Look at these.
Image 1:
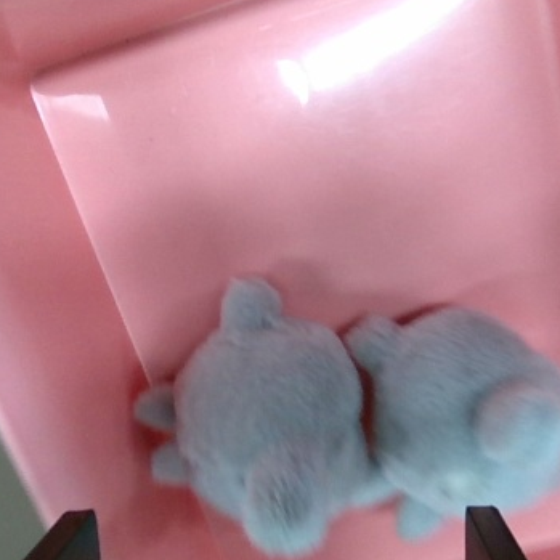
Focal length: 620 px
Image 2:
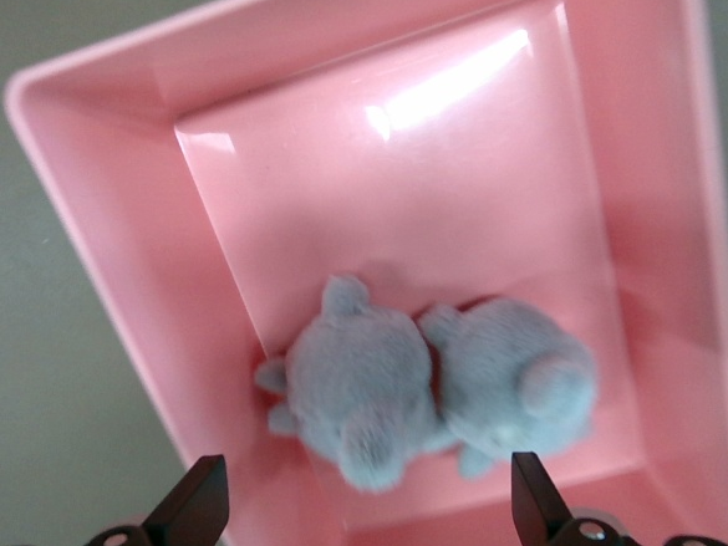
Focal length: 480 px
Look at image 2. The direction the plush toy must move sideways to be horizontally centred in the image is left.
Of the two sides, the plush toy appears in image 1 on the right.
